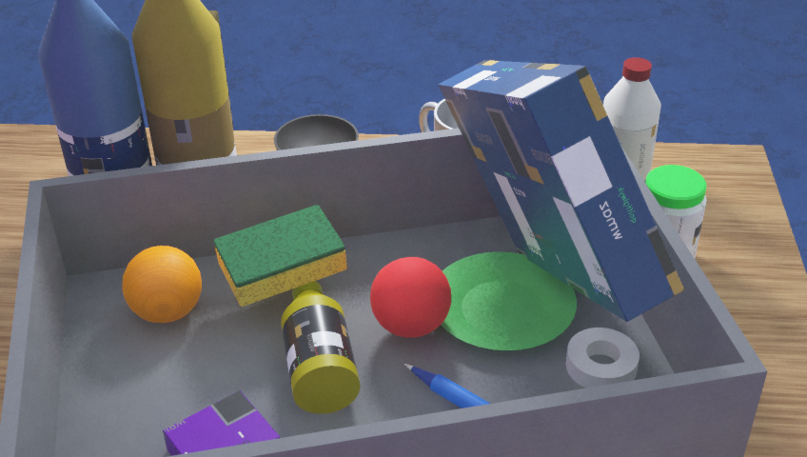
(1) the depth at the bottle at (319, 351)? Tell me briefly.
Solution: 96.3 centimetres.
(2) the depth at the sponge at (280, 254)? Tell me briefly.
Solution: 104.6 centimetres.
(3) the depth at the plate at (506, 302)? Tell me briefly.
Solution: 109.6 centimetres.
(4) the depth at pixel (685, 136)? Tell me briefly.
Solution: 248.1 centimetres.
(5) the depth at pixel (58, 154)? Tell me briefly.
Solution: 133.1 centimetres.
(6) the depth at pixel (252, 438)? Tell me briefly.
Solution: 92.9 centimetres.
